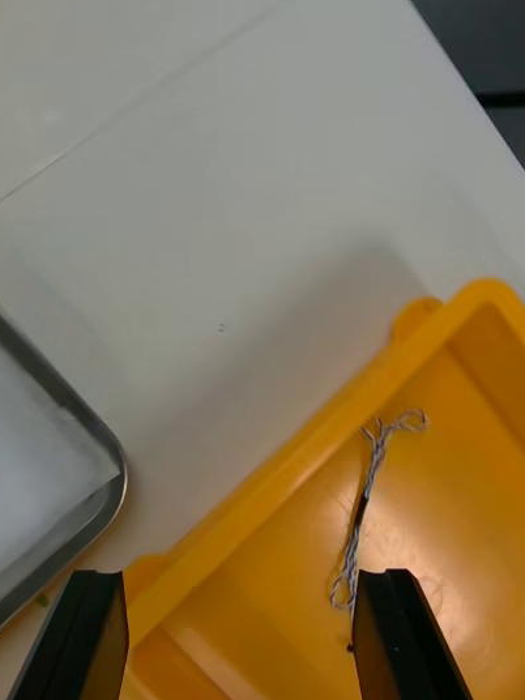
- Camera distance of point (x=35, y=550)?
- 28.1 cm.
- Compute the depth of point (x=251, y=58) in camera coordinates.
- 32.8 cm.
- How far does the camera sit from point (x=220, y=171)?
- 32.3 cm.
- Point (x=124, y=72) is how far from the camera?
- 30.4 cm.
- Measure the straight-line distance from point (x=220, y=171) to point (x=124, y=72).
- 8.2 cm.
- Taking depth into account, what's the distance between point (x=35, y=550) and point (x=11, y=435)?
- 6.5 cm.
